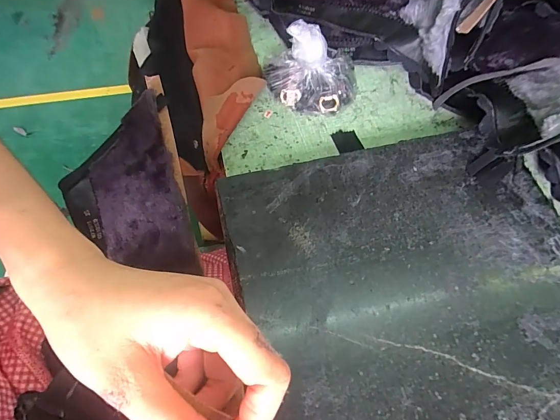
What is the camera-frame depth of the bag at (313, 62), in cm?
35.6
